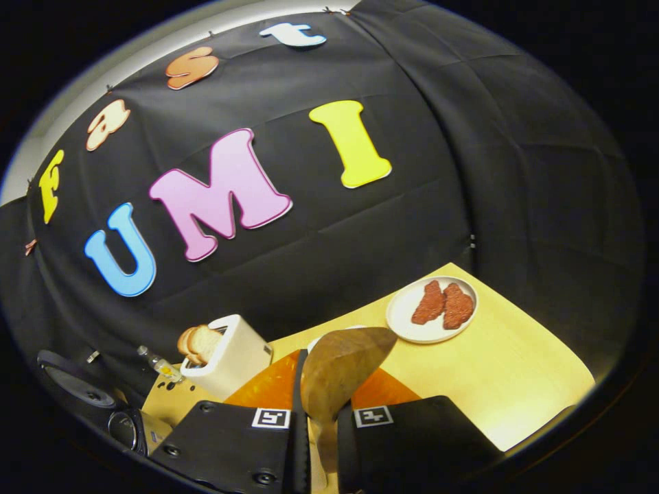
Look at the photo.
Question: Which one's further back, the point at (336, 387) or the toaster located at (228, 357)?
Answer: the toaster located at (228, 357)

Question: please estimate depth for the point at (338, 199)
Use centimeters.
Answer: 60.7 cm

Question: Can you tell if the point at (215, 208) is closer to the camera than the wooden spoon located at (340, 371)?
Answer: no

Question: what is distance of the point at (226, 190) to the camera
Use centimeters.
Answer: 53.2 cm

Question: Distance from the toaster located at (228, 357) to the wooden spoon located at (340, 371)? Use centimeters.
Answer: 39.7 cm

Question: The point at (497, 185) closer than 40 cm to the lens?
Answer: no

